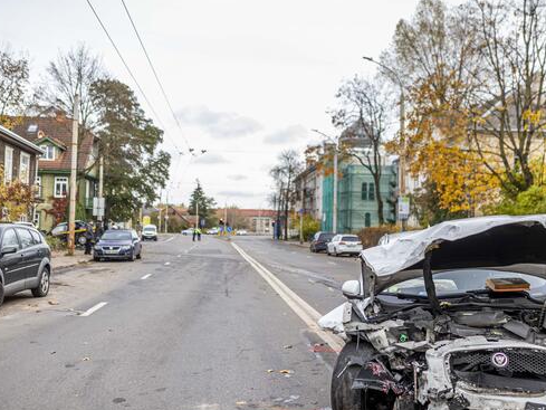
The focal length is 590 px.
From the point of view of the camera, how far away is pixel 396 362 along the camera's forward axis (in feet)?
13.6

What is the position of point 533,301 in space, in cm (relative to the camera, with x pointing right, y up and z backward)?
(216, -80, -486)

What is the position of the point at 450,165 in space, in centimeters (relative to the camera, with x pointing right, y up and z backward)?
(782, 172, -2580)

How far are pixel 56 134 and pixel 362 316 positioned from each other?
5365 centimetres

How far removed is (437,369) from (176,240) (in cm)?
6459

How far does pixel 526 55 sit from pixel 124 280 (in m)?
18.0

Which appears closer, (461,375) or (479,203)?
(461,375)

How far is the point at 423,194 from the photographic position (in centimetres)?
3712

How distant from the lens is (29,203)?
85.6 ft

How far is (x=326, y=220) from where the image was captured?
2925 inches

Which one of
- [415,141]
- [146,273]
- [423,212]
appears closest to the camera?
[146,273]

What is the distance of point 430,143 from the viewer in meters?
26.5

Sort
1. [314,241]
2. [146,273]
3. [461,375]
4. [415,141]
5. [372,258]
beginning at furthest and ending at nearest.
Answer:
[314,241], [415,141], [146,273], [372,258], [461,375]

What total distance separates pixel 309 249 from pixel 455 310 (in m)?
46.8

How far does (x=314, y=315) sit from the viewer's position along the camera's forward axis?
10.5 metres

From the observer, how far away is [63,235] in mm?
38653

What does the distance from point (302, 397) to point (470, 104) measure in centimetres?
2273

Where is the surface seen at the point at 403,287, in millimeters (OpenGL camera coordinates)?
(1145, -722, -5145)

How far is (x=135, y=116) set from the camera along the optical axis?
46472 millimetres

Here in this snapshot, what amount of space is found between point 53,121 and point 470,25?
39.9 m

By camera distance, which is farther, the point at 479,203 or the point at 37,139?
the point at 37,139

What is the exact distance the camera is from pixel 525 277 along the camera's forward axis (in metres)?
5.22

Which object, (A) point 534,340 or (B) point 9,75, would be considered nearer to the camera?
(A) point 534,340
